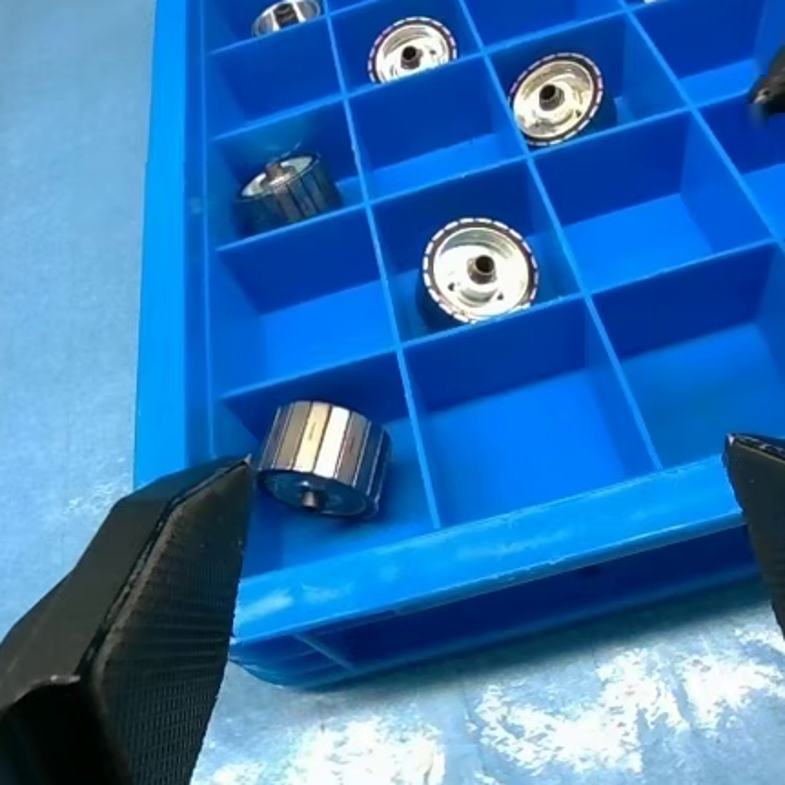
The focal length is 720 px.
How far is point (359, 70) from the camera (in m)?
0.296
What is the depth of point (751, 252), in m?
0.194
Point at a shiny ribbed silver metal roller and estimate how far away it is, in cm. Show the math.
Pixel: (323, 461)
Edge pixels: (264, 444), (385, 474)
Span in the image = sqrt((385 - 264)^2 + (474 - 444)^2) = 125 px
Physical span ≈ 3.4 cm
Distance from the camera = focal length * physical span / span in the image = 720 * 3.4 / 125 = 19.6 cm
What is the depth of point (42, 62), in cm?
39.2
